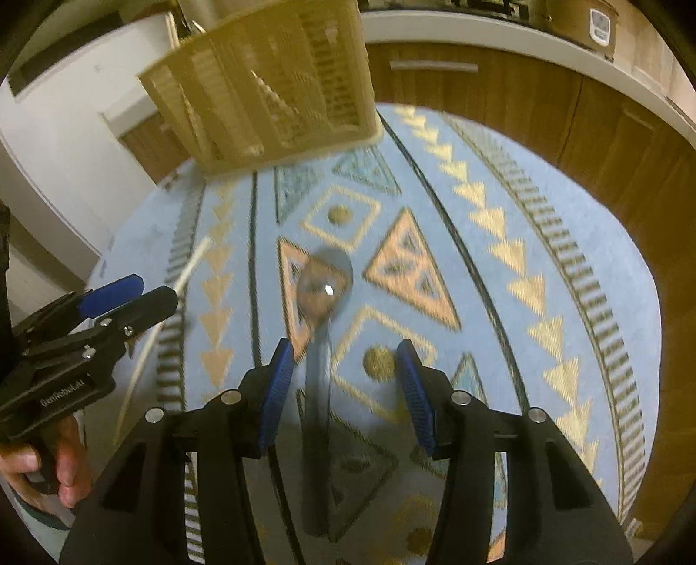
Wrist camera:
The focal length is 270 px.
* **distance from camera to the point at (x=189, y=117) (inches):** 6.7
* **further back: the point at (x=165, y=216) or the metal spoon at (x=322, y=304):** point at (x=165, y=216)
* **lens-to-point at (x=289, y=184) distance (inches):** 8.2
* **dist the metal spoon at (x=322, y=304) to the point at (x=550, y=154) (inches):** 23.1
